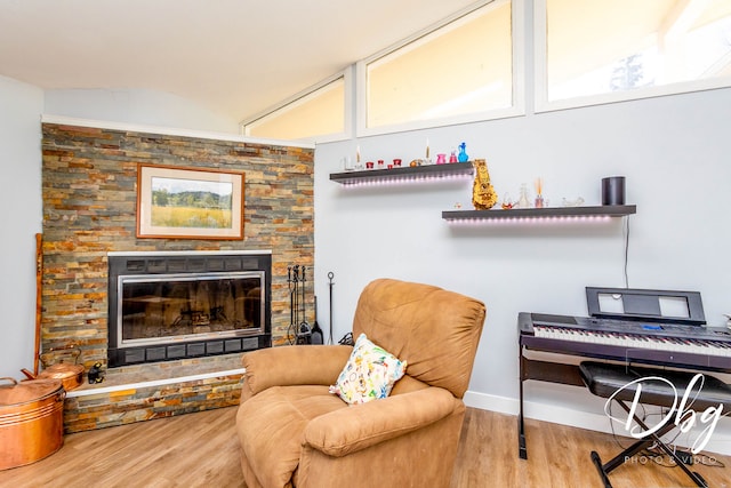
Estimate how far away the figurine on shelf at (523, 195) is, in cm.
251.4
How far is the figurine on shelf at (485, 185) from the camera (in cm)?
258.6
